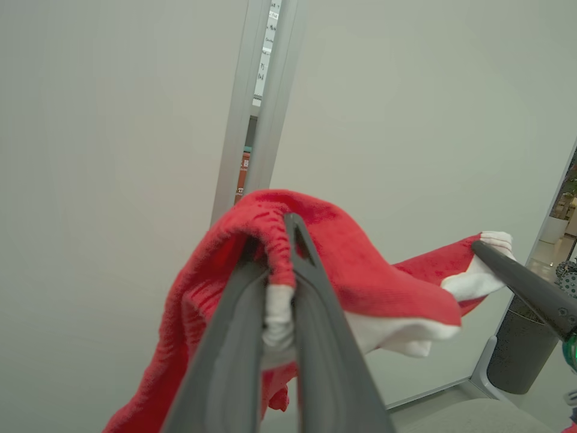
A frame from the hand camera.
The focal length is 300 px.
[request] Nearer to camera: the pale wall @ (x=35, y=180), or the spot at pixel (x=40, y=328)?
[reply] the pale wall @ (x=35, y=180)
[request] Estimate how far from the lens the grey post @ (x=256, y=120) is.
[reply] 415 mm
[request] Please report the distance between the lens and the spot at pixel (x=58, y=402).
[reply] 406 mm
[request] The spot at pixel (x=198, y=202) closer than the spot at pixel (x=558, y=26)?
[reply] yep
